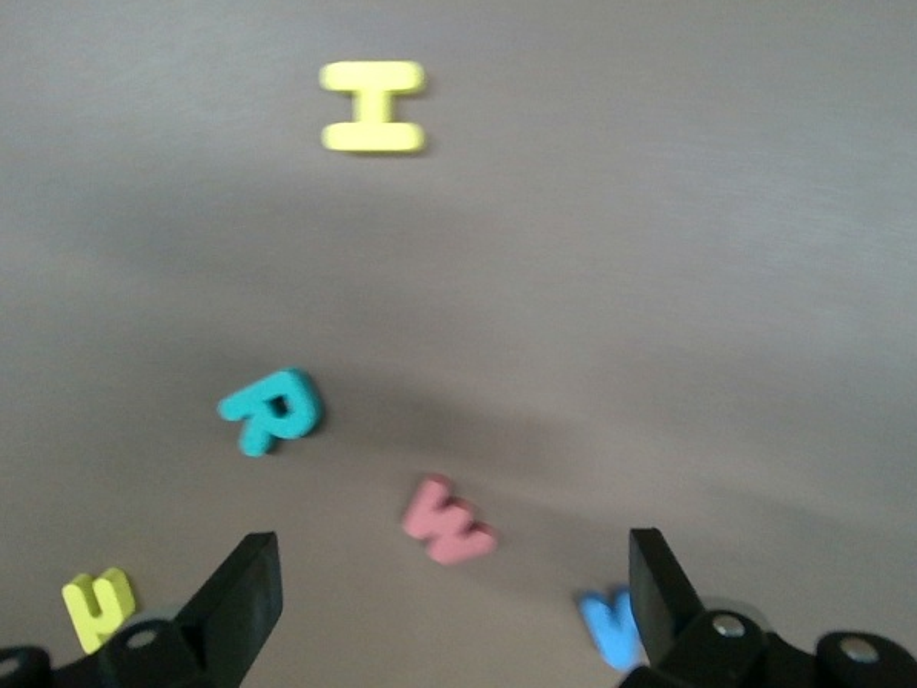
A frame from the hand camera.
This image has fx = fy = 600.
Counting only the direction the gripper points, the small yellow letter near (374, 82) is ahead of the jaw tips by 5.7 cm.
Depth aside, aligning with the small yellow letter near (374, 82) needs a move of 3.0 cm left and 13.7 cm up.
